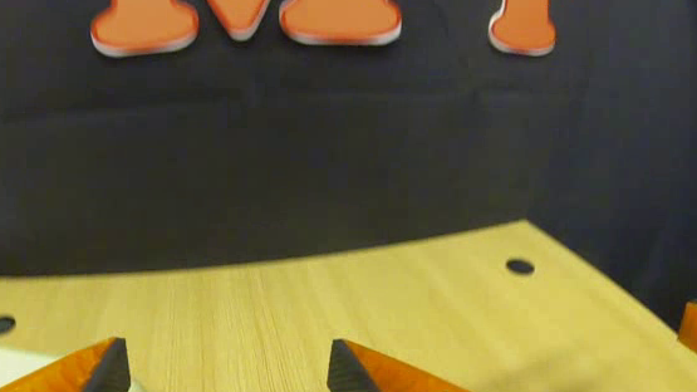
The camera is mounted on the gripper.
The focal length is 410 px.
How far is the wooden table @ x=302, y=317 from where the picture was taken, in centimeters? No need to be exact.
It's roughly 54 centimeters from the lens.
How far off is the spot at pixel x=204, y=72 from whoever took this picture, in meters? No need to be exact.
Approximately 0.42 meters.
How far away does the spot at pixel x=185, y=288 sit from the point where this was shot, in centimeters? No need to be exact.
About 57 centimeters from the camera.
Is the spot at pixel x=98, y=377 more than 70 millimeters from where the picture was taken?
Yes.
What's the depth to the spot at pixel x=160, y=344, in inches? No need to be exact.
About 18 inches.
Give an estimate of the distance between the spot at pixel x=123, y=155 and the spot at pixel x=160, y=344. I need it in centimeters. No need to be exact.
Around 29 centimeters, point to point.
